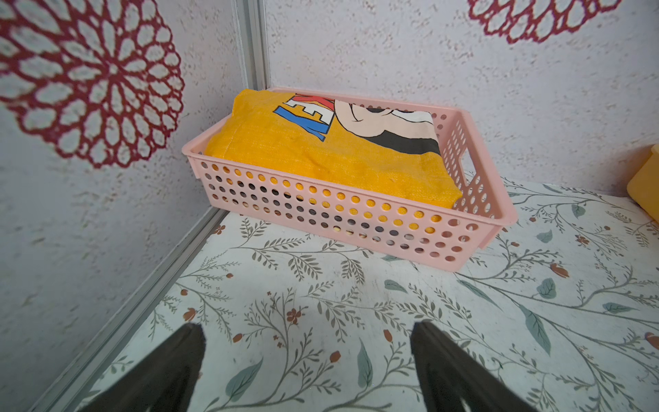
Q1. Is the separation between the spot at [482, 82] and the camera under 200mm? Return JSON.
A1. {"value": false}

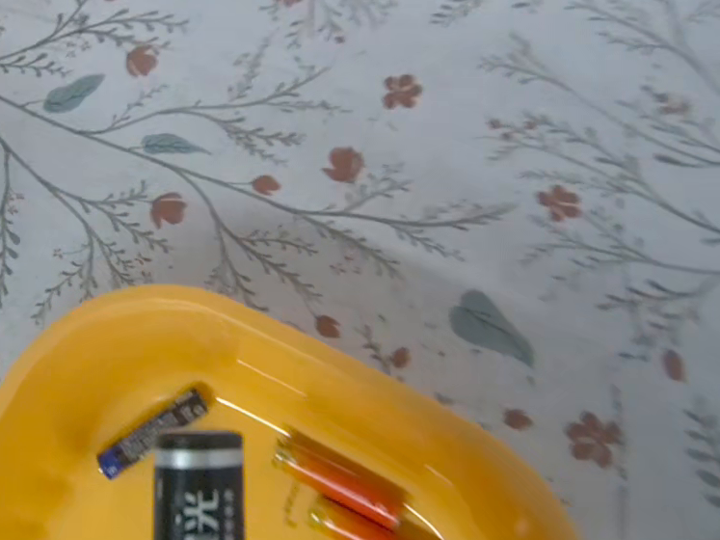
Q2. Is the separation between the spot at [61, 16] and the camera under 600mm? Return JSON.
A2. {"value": true}

